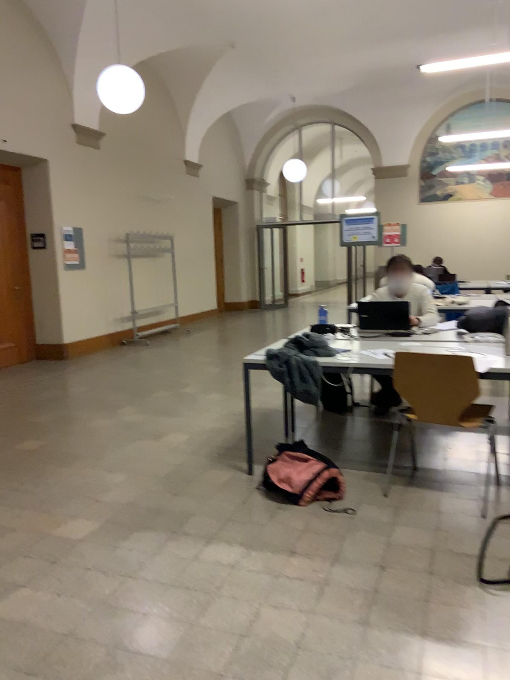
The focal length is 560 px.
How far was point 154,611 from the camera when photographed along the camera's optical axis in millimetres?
2123

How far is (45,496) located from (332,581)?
174 cm

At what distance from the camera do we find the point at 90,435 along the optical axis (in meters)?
4.23

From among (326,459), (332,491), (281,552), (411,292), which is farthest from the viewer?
(411,292)

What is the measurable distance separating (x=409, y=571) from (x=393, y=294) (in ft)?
8.23

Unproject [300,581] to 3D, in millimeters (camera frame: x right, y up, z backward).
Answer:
(188, -1015, -2297)

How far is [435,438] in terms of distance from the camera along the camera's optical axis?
391 cm

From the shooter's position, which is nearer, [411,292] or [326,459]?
[326,459]

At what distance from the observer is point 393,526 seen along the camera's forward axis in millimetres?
2754

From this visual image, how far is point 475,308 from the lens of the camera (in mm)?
4004

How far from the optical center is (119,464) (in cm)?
363

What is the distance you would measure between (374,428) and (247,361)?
141 cm

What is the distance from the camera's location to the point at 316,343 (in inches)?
138

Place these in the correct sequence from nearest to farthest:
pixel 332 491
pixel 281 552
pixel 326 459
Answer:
1. pixel 281 552
2. pixel 332 491
3. pixel 326 459

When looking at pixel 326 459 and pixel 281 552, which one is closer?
pixel 281 552

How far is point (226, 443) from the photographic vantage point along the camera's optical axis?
4.00 meters

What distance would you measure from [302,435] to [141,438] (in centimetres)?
120

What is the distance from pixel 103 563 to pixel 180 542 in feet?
1.17

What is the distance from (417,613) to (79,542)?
60.4 inches

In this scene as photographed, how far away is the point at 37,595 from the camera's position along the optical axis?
224 centimetres

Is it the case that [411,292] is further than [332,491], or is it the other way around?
[411,292]

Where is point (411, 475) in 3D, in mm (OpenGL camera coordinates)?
(941, -852, -3361)

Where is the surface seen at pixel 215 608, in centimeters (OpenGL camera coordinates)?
(-15, -104, -213)
